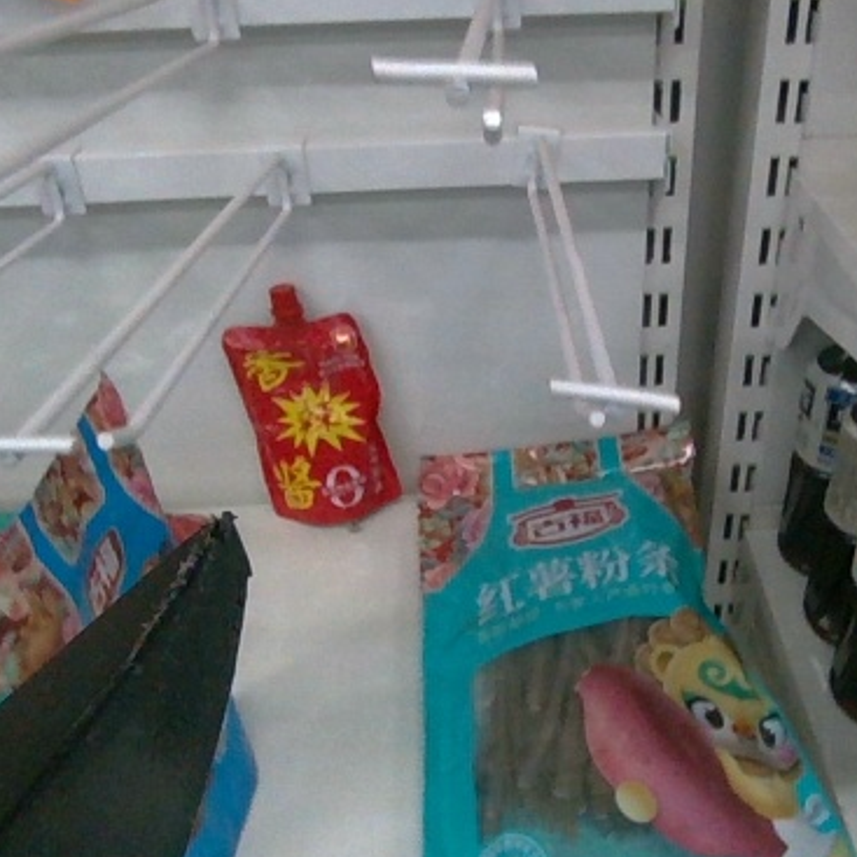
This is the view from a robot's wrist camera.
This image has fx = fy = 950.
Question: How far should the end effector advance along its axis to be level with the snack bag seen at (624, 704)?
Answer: 0.240 m more.

